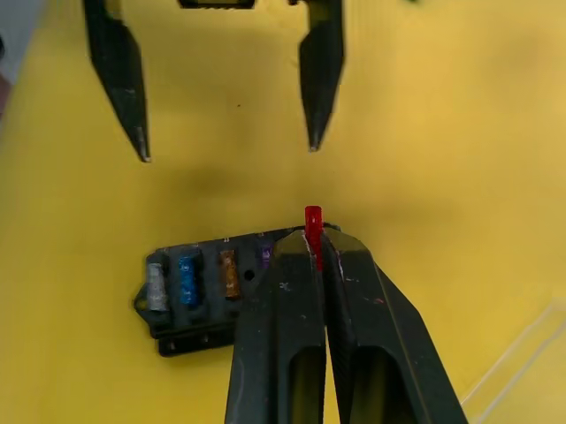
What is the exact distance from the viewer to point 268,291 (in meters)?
0.069

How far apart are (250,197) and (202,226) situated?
0.030 meters

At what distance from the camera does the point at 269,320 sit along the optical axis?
63 mm

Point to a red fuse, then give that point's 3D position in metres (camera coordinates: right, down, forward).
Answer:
(312, 222), at (0.008, 0.003, 0.098)

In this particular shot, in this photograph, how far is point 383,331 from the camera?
0.198ft

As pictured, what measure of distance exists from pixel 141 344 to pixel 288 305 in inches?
4.93

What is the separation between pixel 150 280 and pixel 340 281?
0.110m

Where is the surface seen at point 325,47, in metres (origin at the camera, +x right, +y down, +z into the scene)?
(0.017, -0.063, 0.133)

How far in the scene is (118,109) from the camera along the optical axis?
5.03 inches

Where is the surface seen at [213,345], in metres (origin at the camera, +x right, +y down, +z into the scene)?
(-0.031, 0.061, 0.155)

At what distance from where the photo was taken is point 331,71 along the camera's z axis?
0.441 ft

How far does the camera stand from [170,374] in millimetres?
157

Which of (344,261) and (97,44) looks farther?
(97,44)

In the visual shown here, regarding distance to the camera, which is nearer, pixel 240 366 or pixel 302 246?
pixel 240 366

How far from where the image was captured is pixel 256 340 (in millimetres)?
60

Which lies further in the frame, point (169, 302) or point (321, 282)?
point (169, 302)

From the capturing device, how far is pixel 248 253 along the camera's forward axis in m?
0.163
